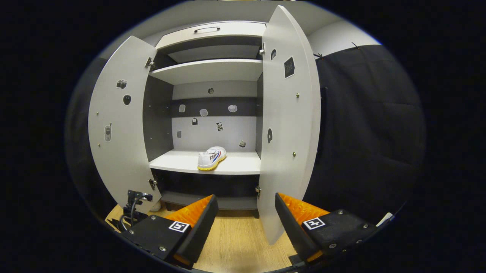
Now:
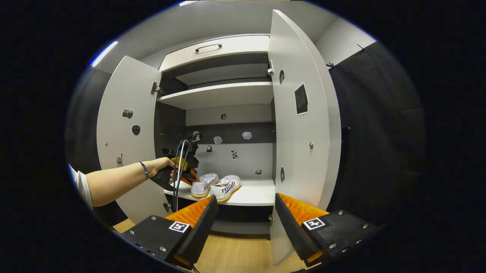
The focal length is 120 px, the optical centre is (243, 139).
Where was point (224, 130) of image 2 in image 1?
[210, 103]
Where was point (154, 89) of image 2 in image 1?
[148, 64]
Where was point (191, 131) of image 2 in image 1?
[177, 104]
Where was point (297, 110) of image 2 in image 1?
[286, 75]
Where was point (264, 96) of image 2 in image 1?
[253, 73]
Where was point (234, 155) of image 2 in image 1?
[219, 127]
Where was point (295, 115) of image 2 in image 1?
[284, 79]
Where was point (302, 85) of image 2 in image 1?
[291, 58]
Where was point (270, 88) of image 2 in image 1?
[260, 65]
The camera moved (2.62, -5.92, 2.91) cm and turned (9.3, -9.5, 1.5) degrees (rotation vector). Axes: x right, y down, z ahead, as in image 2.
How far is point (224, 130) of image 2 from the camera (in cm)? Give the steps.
Match in image 1: (210, 103)
Lens distortion: too large to triangulate
Depth ≈ 65.0 cm
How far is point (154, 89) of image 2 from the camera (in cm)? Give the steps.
Match in image 1: (148, 64)
Lens distortion: too large to triangulate
Depth ≈ 37.5 cm
